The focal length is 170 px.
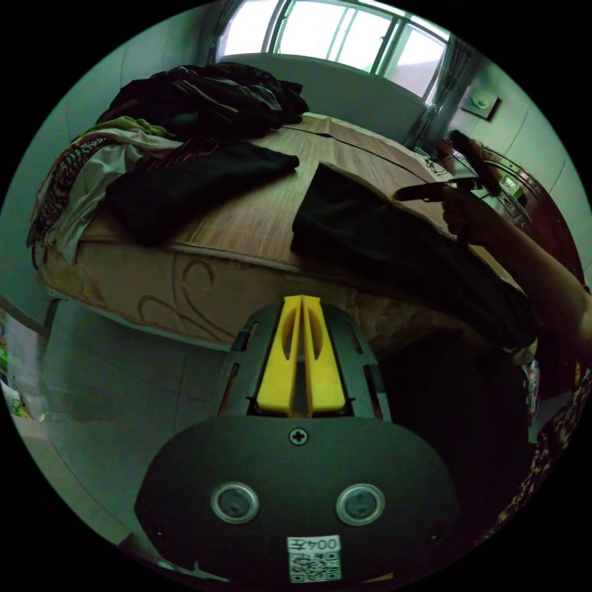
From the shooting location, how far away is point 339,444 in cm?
4.4

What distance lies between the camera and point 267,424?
0.162ft

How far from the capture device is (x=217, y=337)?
326mm

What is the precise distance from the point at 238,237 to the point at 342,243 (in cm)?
16.1

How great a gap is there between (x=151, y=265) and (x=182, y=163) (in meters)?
0.298

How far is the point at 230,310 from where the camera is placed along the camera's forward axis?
28.2 cm

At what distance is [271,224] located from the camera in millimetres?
284

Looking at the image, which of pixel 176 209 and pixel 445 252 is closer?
pixel 176 209

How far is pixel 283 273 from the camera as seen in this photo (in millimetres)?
248

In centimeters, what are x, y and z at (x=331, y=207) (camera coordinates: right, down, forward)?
(6.4, -18.1, 30.3)

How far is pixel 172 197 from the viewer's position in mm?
218

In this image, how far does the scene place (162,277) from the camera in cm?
24.1

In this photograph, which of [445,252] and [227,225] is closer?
[227,225]

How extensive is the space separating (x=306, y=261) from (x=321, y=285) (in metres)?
0.043

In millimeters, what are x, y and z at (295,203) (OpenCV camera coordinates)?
(-5, -204, 329)

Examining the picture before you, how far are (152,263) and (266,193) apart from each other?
0.260m

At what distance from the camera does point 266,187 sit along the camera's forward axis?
0.335 meters

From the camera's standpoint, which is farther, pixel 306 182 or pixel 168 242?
pixel 306 182

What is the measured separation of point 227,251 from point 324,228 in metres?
0.147

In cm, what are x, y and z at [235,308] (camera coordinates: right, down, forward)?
(-10.5, 1.2, 27.9)

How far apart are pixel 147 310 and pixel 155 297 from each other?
2.21 inches
